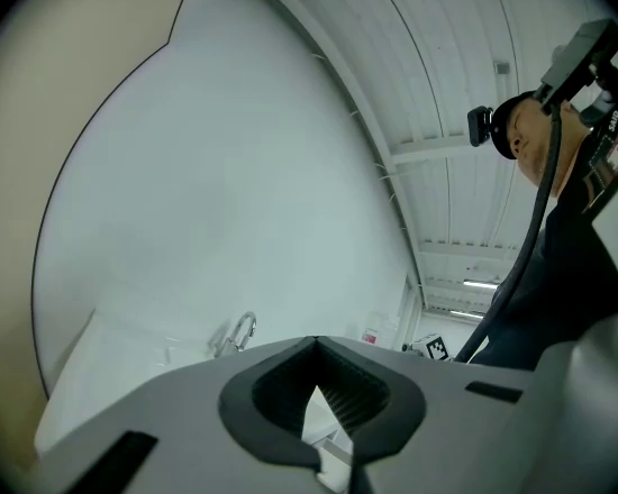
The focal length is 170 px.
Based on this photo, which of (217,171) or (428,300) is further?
(428,300)

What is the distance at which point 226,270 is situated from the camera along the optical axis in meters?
0.672

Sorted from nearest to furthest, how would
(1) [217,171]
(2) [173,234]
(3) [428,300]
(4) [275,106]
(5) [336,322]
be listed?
(2) [173,234] < (1) [217,171] < (4) [275,106] < (5) [336,322] < (3) [428,300]

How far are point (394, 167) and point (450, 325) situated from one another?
592.7 centimetres

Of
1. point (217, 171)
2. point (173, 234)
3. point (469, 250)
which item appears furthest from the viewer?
point (469, 250)

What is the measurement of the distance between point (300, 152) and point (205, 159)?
55.3 centimetres

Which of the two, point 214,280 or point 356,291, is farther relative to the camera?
point 356,291

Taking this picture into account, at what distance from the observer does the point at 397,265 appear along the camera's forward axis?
2380 millimetres

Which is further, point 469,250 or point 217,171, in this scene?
point 469,250

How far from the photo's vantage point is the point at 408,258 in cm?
291.6

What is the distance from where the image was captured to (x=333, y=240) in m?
1.194

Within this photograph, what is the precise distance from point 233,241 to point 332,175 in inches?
32.94

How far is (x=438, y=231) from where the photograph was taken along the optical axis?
227.4 cm

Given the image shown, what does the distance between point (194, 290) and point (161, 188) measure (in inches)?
15.52

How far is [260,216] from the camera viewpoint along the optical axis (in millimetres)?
783

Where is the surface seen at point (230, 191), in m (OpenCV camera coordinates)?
(-0.329, -0.237, 0.675)

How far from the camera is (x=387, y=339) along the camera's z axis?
1.132 m

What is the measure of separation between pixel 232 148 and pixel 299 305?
88.3 centimetres

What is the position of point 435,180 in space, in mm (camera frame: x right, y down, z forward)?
(1439, -786, 1630)

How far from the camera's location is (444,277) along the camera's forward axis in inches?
127.96

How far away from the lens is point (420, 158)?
1.351 metres

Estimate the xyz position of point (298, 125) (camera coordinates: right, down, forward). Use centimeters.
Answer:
(-6.8, -74.0, 92.0)

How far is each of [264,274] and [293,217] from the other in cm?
34.7
